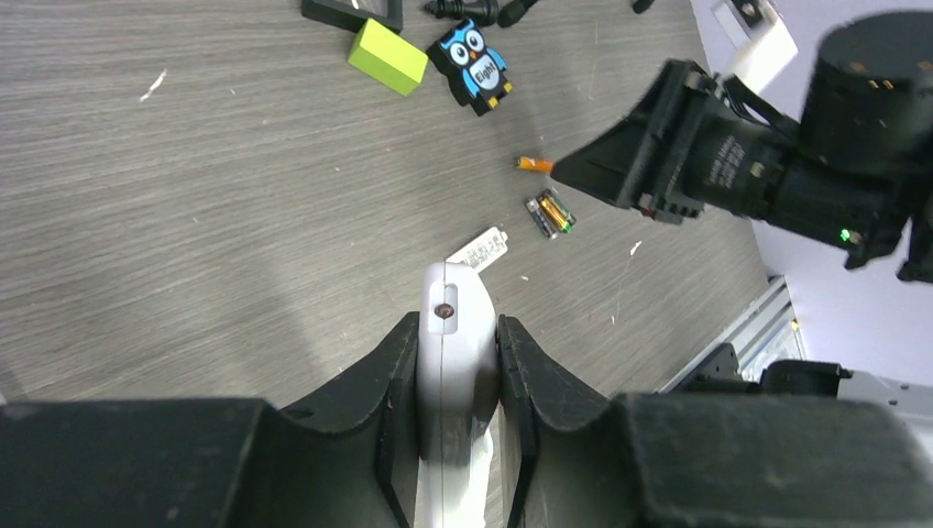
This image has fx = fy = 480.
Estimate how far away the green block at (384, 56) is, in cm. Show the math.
Real size ≈ 5.2 cm
Edge pixels: (356, 38), (421, 80)
Apparent size = √((421 − 356)² + (80 − 38)²) = 77 px
Distance from the camera = focal length × real size / apparent size = 480 × 5.2 / 77 = 32.4 cm
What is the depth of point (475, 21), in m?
0.41
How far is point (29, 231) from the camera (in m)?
0.23
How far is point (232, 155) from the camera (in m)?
0.29
